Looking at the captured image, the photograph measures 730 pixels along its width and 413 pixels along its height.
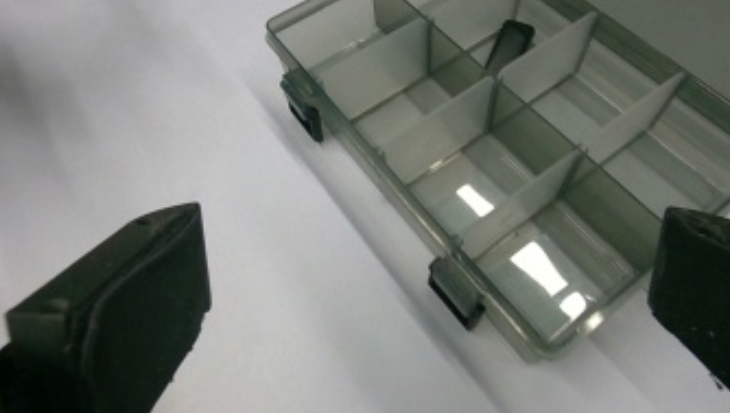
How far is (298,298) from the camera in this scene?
21.0 cm

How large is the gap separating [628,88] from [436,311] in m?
0.147

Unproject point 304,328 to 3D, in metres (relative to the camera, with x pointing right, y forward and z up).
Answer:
(-0.025, 0.204, -0.052)

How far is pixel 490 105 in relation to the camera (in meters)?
0.214

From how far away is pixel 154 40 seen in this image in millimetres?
295

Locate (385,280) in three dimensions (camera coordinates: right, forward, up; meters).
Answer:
(0.009, 0.209, -0.032)

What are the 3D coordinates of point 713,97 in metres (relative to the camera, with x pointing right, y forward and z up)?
(0.145, 0.189, 0.045)

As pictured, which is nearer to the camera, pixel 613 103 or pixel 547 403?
pixel 547 403

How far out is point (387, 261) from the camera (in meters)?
0.213

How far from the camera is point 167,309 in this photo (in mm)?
76

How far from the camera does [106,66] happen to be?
0.288 meters

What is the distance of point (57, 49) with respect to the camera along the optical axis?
0.300m

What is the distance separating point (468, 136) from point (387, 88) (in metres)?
0.051

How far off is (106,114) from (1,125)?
6.1 centimetres

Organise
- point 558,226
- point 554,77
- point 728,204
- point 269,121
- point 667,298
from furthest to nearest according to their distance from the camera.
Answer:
1. point 269,121
2. point 554,77
3. point 558,226
4. point 728,204
5. point 667,298

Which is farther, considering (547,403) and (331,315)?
(331,315)

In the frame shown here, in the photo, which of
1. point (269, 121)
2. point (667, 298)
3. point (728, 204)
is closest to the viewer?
point (667, 298)

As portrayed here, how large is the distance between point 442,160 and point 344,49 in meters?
0.096

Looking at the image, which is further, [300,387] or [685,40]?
[685,40]

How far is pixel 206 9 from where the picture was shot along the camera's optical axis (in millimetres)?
304

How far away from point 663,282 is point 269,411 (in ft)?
0.505

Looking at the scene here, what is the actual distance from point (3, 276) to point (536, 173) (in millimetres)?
255

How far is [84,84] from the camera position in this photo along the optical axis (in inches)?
11.17
